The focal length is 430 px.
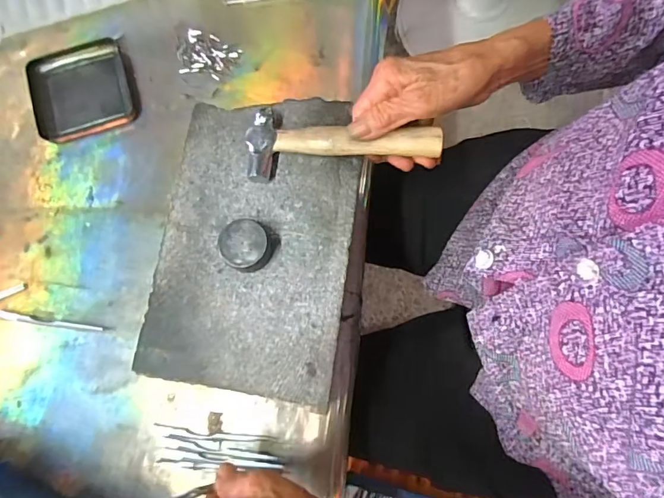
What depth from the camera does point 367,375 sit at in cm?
46.6

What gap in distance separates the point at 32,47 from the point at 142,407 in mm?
420

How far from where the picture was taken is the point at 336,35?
0.454m

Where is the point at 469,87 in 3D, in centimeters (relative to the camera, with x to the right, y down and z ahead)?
(9.3, -11.0, 29.5)

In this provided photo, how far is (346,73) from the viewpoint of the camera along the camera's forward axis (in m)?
0.436

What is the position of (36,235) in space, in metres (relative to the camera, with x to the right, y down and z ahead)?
(-0.294, -0.014, 0.431)

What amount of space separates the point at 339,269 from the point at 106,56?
364 mm

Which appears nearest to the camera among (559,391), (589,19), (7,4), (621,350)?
(621,350)

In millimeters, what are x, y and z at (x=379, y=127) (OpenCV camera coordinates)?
(35, -90, 321)

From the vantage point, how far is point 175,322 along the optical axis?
335 mm

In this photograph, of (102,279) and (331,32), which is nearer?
(102,279)

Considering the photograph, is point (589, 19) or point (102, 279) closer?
point (589, 19)

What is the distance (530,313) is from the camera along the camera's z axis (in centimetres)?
27.6

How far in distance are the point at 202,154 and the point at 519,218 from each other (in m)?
0.258

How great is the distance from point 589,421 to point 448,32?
1.048m

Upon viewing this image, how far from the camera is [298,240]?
34.5cm

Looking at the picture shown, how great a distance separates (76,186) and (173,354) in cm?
23.1

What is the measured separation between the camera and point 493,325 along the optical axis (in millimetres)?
300

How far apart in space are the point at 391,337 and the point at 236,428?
0.660 ft

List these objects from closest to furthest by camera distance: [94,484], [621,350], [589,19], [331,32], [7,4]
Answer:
[621,350] < [589,19] < [94,484] < [331,32] < [7,4]

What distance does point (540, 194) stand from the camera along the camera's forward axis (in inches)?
11.35

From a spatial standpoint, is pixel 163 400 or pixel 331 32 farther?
pixel 331 32

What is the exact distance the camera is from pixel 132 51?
476 millimetres
